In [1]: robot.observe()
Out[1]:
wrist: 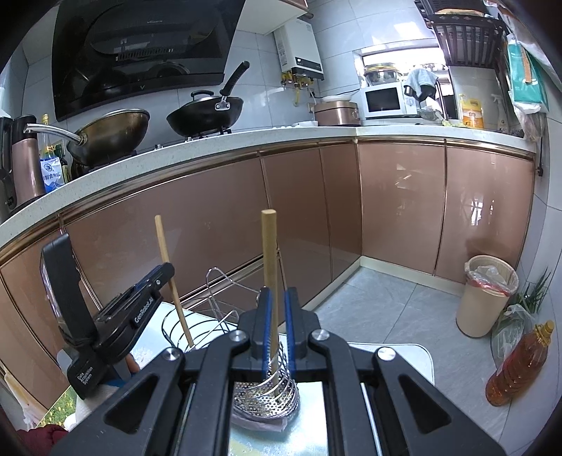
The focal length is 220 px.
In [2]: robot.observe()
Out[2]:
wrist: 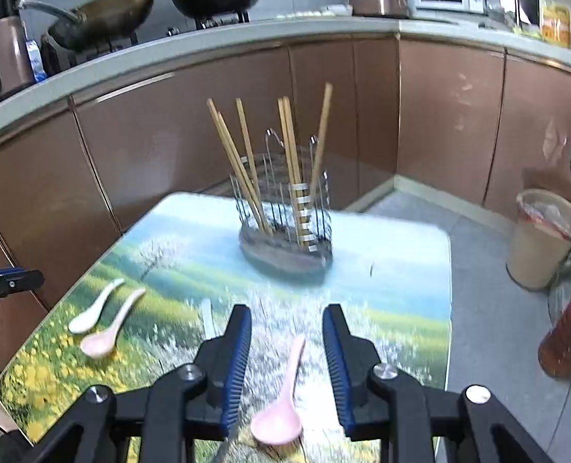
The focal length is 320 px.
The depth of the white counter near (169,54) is 55.2 cm.
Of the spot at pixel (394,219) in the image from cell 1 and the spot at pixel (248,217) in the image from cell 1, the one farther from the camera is the spot at pixel (394,219) in the image from cell 1.
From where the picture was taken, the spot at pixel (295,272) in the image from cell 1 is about 82.8 cm away.
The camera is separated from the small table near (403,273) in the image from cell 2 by 43.5 cm.
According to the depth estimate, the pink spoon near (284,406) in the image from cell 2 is 29.6 cm from the camera.
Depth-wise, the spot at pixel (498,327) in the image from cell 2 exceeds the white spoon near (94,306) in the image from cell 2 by 38.4 cm.
